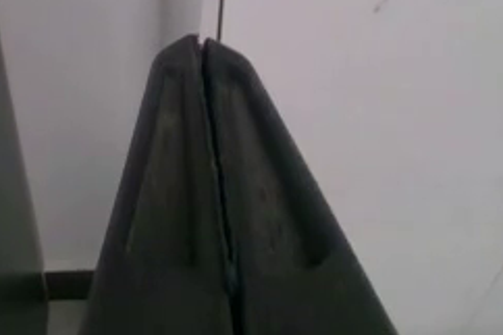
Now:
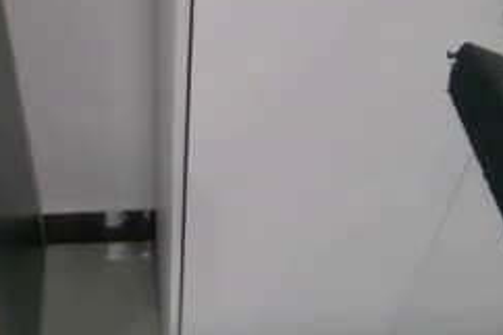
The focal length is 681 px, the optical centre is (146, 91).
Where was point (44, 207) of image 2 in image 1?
[47, 264]
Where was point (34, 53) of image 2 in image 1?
[37, 118]
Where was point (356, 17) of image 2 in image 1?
[391, 135]
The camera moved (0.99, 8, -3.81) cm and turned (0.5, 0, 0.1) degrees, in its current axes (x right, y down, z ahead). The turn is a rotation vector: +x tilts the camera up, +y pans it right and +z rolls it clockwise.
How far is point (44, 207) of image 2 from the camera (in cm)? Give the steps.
Match in image 1: (47, 264)
Lens distortion: small
Without the rotation = (47, 264) rotated by (-0.5, 0, -0.1) degrees = (47, 271)
Parallax in y = 271 - 207 = 64 px
Pixels from centre = 271 - 91 = 180 px
Depth = (focal length * move down - pixels from centre * move ahead) / parallax = (681 * 8 - 180 * (-3.81)) / 64 = (5448 - (-685.8)) / 64 = 6133.8 / 64 = 95.8 cm
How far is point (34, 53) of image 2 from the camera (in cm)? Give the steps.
Match in image 1: (37, 118)
Lens distortion: small
Without the rotation = (37, 118) rotated by (-0.5, 0, -0.1) degrees = (37, 124)
Parallax in y = 124 - 53 = 71 px
Pixels from centre = 124 - 91 = 33 px
Depth = (focal length * move down - pixels from centre * move ahead) / parallax = (681 * 8 - 33 * (-3.81)) / 71 = (5448 - (-125.73)) / 71 = 5573.73 / 71 = 78.5 cm
